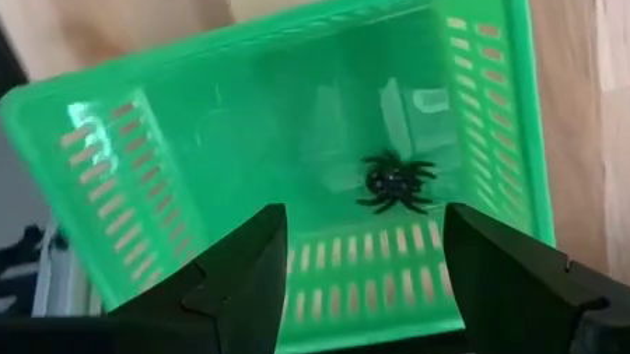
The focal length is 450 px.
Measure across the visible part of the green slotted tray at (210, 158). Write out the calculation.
Real size ~ 15.1 cm
Opposite edges: (74, 250), (540, 124)
Size in the image = sqrt((540 - 74)**2 + (250 - 124)**2) = 483 px
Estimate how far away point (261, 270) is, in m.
0.08
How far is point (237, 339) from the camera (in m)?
0.07
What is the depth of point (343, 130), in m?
0.19
